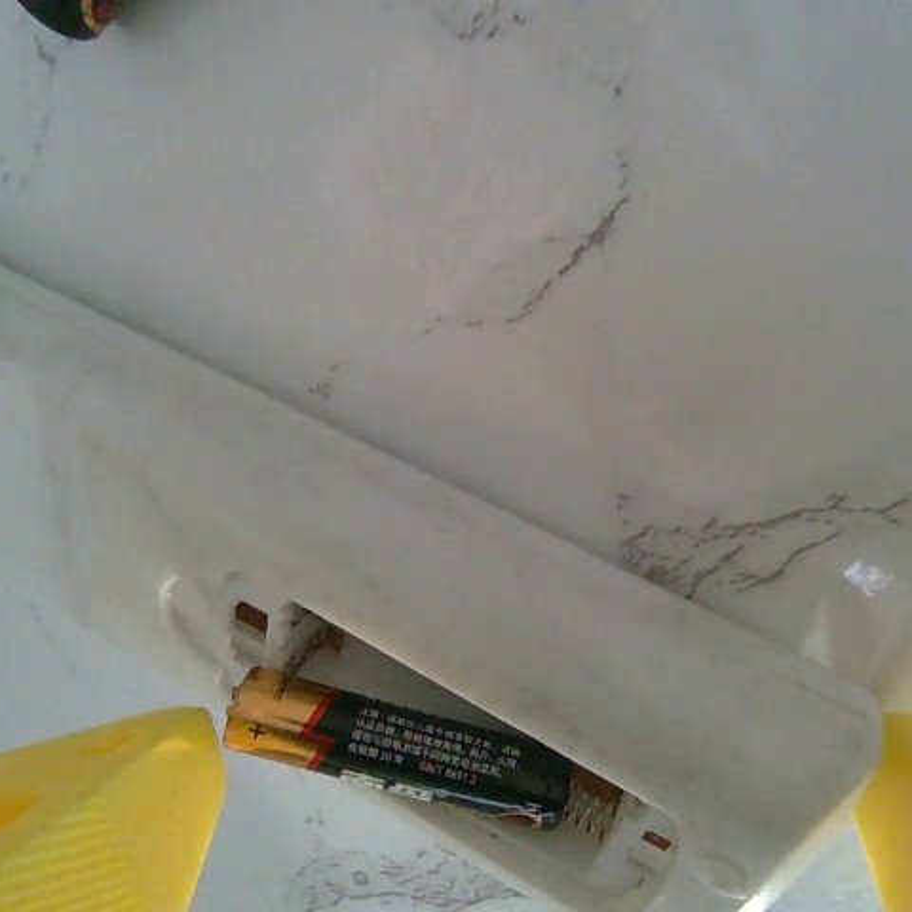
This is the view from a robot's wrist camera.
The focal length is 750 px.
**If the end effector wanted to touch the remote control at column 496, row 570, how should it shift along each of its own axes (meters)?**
0.005 left, 0.025 up and 0.002 forward

